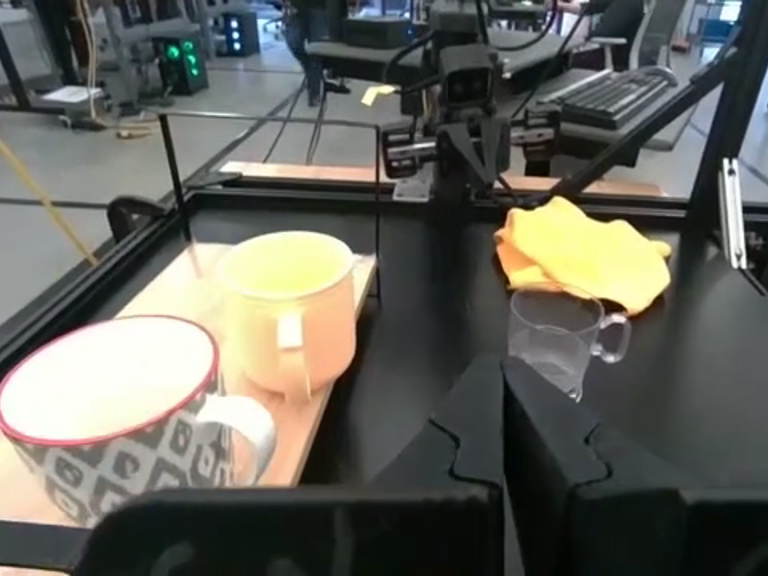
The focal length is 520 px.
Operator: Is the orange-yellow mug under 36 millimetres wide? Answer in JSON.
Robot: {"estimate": false}
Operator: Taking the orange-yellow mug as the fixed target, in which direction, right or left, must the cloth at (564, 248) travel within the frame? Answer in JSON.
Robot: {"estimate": "left"}
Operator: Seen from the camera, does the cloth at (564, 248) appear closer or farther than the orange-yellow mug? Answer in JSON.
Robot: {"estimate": "farther"}
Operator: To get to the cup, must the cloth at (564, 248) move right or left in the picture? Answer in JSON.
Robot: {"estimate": "left"}
